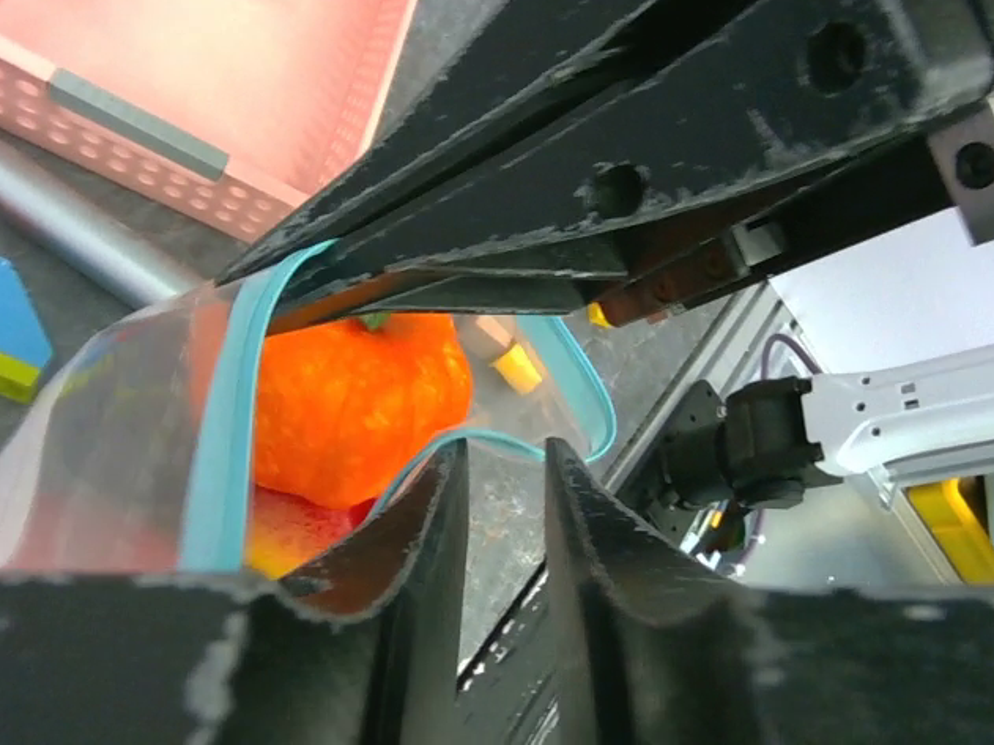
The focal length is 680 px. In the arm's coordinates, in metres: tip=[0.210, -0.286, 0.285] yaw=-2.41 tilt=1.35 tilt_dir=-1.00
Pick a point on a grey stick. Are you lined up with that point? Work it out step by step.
Grey stick: pixel (10, 186)
Going straight down, the gripper lands at: (216, 581)
Offset right in the image ≈ -0.133 m
Offset up in the image ≈ 0.176 m
Image right, in the arm's axes = (cos(yaw), sin(yaw)) = (cos(-2.41), sin(-2.41)) = (-0.744, -0.668)
Image up, in the arm's axes = (-sin(yaw), cos(yaw)) = (0.668, -0.744)
Move = offset right × image right + offset up × image up = -0.133 × (-0.744, -0.668) + 0.176 × (0.668, -0.744) = (0.217, -0.042) m
Goal = tip + move = (0.210, -0.286) + (0.217, -0.042) = (0.427, -0.328) m
Length of the move = √(0.217² + (-0.042)²) = 0.221 m
Lined up (within 0.02 m)? 0.221 ≥ 0.02, so no
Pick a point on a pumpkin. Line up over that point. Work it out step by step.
Pumpkin: pixel (341, 404)
Going straight down, the gripper lands at: (216, 581)
Offset right in the image ≈ -0.024 m (as if seen from straight overhead; perspective puts the point's pixel right of the landing spot)
Offset up in the image ≈ 0.019 m
Image right, in the arm's axes = (cos(yaw), sin(yaw)) = (cos(-2.41), sin(-2.41)) = (-0.744, -0.668)
Image up, in the arm's axes = (-sin(yaw), cos(yaw)) = (0.668, -0.744)
Move = offset right × image right + offset up × image up = -0.024 × (-0.744, -0.668) + 0.019 × (0.668, -0.744) = (0.031, 0.002) m
Goal = tip + move = (0.210, -0.286) + (0.031, 0.002) = (0.241, -0.284) m
Length of the move = √(0.031² + 0.002²) = 0.031 m
Lined up before moving (within 0.02 m)? 0.031 ≥ 0.02, so no
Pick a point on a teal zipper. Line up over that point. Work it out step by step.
Teal zipper: pixel (222, 422)
Going straight down, the gripper lands at: (216, 581)
Offset right in the image ≈ -0.062 m
Offset up in the image ≈ -0.010 m (as if seen from straight overhead; perspective puts the point's pixel above the landing spot)
Image right, in the arm's axes = (cos(yaw), sin(yaw)) = (cos(-2.41), sin(-2.41)) = (-0.744, -0.668)
Image up, in the arm's axes = (-sin(yaw), cos(yaw)) = (0.668, -0.744)
Move = offset right × image right + offset up × image up = -0.062 × (-0.744, -0.668) + (-0.010) × (0.668, -0.744) = (0.039, 0.049) m
Goal = tip + move = (0.210, -0.286) + (0.039, 0.049) = (0.249, -0.237) m
Length of the move = √(0.039² + 0.049²) = 0.063 m
Lined up before moving (within 0.02 m)? 0.063 ≥ 0.02, so no
